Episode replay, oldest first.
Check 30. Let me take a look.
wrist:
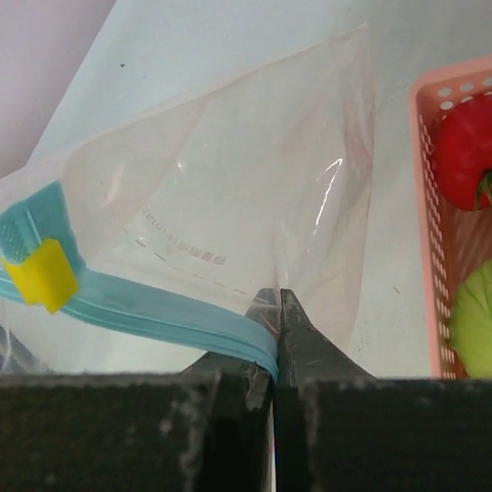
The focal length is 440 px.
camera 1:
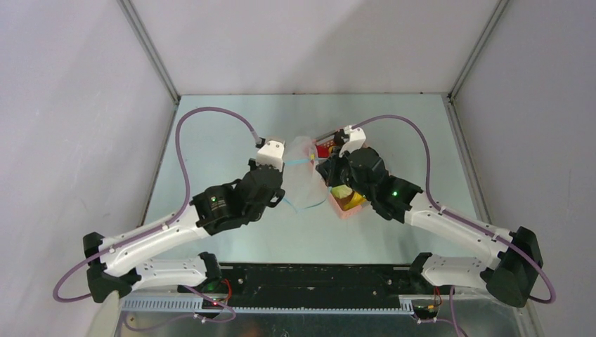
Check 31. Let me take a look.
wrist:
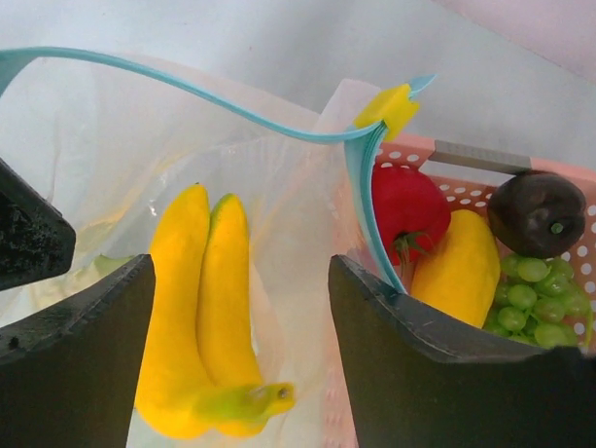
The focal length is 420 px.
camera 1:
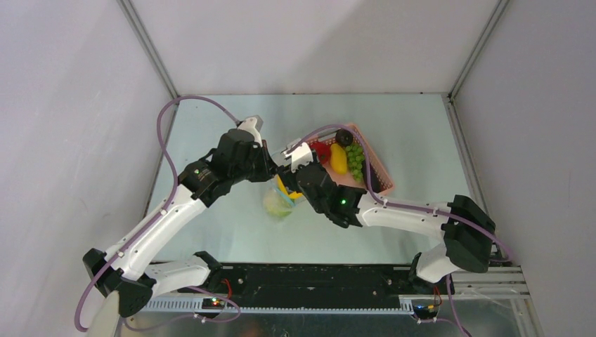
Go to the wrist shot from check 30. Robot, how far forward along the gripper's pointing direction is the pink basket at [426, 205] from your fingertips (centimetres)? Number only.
12.4
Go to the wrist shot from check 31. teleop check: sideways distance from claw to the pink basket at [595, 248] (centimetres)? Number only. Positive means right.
28.0
